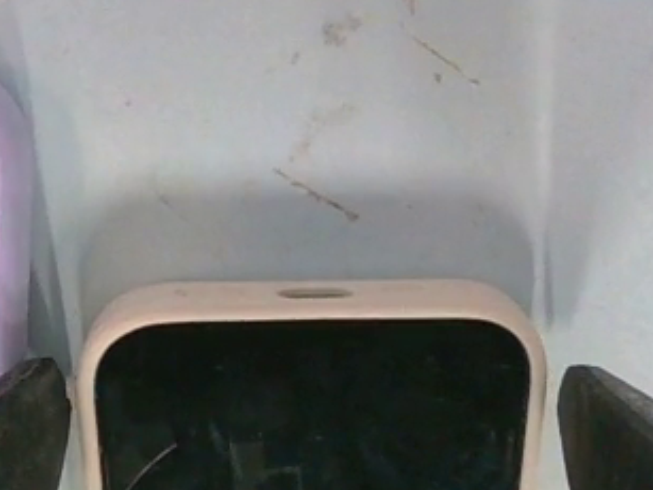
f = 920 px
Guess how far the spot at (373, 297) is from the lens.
about 5.8 in

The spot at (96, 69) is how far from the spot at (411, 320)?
about 2.4 in

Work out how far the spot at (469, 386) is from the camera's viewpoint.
about 5.8 in

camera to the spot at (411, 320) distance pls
about 5.6 in

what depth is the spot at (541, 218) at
about 5.9 in

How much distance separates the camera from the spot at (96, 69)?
about 5.4 in

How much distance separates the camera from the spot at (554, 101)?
about 5.7 in

